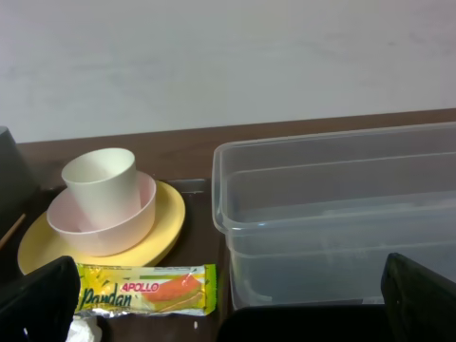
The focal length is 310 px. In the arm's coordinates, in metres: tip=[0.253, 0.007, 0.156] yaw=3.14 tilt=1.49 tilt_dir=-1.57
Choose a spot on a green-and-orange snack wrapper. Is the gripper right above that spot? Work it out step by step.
Green-and-orange snack wrapper: pixel (120, 290)
Spot straight below the gripper: below the image
Offset right in the image: about -0.109 m
Offset up in the image: about 0.117 m
Image right, in the arm's axes = (cos(yaw), sin(yaw)) = (cos(3.14), sin(3.14)) = (-1.000, 0.002)
Image up, in the arm's axes = (-sin(yaw), cos(yaw)) = (-0.002, -1.000)
Move = offset right * image right + offset up * image up = -0.109 * (-1.000, 0.002) + 0.117 * (-0.002, -1.000) = (0.109, -0.117) m
Target = tip + move = (0.253, 0.007) + (0.109, -0.117) = (0.362, -0.110) m
Length of the move = sqrt(0.109^2 + (-0.117)^2) = 0.160 m
Lined up (within 0.02 m)? 0.160 >= 0.02, so no
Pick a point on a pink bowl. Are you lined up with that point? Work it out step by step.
Pink bowl: pixel (101, 241)
Spot straight below the gripper: below the image
Offset right in the image: about -0.142 m
Offset up in the image: about 0.171 m
Image right, in the arm's axes = (cos(yaw), sin(yaw)) = (cos(3.14), sin(3.14)) = (-1.000, 0.002)
Image up, in the arm's axes = (-sin(yaw), cos(yaw)) = (-0.002, -1.000)
Move = offset right * image right + offset up * image up = -0.142 * (-1.000, 0.002) + 0.171 * (-0.002, -1.000) = (0.142, -0.171) m
Target = tip + move = (0.253, 0.007) + (0.142, -0.171) = (0.395, -0.164) m
Length of the move = sqrt(0.142^2 + (-0.171)^2) = 0.222 m
Lined up (within 0.02 m)? 0.222 >= 0.02, so no
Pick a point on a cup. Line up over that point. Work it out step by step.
Cup: pixel (95, 194)
Spot straight below the gripper: below the image
Offset right in the image: about -0.137 m
Offset up in the image: about 0.185 m
Image right, in the arm's axes = (cos(yaw), sin(yaw)) = (cos(3.14), sin(3.14)) = (-1.000, 0.002)
Image up, in the arm's axes = (-sin(yaw), cos(yaw)) = (-0.002, -1.000)
Move = offset right * image right + offset up * image up = -0.137 * (-1.000, 0.002) + 0.185 * (-0.002, -1.000) = (0.137, -0.185) m
Target = tip + move = (0.253, 0.007) + (0.137, -0.185) = (0.390, -0.178) m
Length of the move = sqrt(0.137^2 + (-0.185)^2) = 0.230 m
Lined up to begin with (within 0.02 m)? 0.230 >= 0.02, so no
